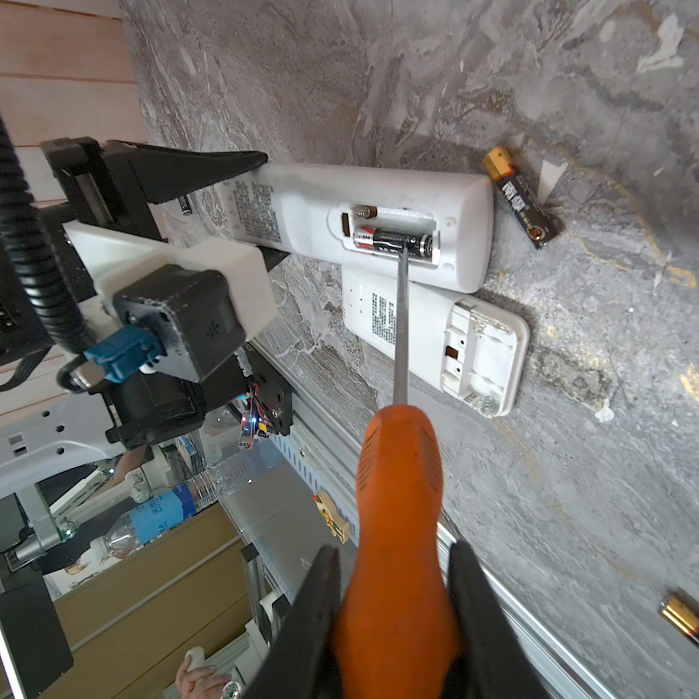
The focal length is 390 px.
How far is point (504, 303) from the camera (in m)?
0.188
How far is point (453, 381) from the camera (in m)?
0.208
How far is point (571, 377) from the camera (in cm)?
17.4
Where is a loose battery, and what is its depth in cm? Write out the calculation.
Pixel: (522, 205)
Endpoints: (490, 151), (546, 243)
Apparent span = sqrt((546 - 490)^2 + (243 - 151)^2) = 108 px
Real span ≈ 4.3 cm
Distance = focal length * real span / apparent span = 390 * 4.3 / 108 = 15.5 cm
